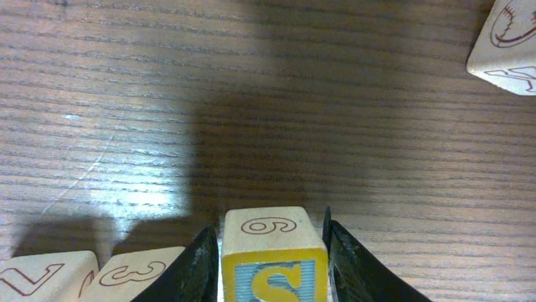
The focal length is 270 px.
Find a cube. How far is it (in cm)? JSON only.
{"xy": [48, 277], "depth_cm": 8.4}
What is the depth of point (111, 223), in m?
0.098
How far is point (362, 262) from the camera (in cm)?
6.7
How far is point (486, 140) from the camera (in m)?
0.106
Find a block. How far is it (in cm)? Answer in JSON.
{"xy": [274, 252], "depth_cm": 7.6}
